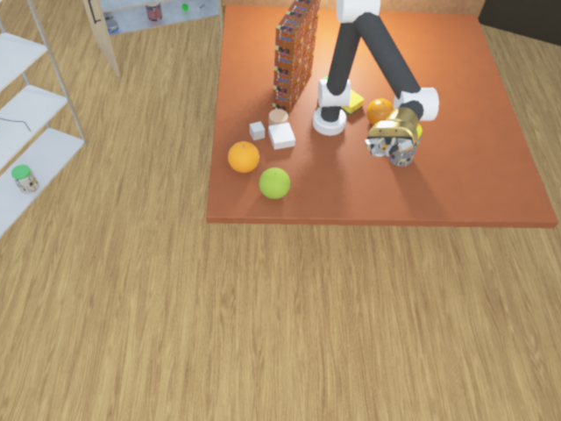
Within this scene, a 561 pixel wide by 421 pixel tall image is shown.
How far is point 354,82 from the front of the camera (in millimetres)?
1562

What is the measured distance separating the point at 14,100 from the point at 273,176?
1581 millimetres

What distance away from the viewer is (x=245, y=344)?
1933 millimetres

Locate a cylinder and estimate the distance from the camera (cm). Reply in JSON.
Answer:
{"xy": [278, 117], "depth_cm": 141.6}

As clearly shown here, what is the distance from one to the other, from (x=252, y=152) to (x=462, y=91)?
73.5 centimetres

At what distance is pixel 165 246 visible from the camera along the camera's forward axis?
2169 millimetres

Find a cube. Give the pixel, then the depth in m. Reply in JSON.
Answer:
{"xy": [257, 131], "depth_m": 1.376}

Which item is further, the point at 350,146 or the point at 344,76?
the point at 350,146

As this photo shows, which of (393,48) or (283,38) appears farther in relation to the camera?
(283,38)

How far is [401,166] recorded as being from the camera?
4.462ft

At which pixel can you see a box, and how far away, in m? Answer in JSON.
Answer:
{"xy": [294, 53], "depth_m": 1.286}

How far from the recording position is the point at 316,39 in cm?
167.5

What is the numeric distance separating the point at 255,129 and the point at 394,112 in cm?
46.4

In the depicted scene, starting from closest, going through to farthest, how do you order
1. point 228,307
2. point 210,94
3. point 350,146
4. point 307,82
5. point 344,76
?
point 344,76 < point 350,146 < point 307,82 < point 228,307 < point 210,94

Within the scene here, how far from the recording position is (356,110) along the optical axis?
1484 mm

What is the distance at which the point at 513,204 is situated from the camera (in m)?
1.309

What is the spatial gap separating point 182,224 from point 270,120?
0.970 metres

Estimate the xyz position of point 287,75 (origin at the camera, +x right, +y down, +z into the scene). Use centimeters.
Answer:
(2.0, -36.1, 134.4)

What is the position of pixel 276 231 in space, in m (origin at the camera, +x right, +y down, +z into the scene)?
(-0.017, 0.092, 2.237)

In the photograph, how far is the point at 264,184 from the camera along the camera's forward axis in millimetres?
1239
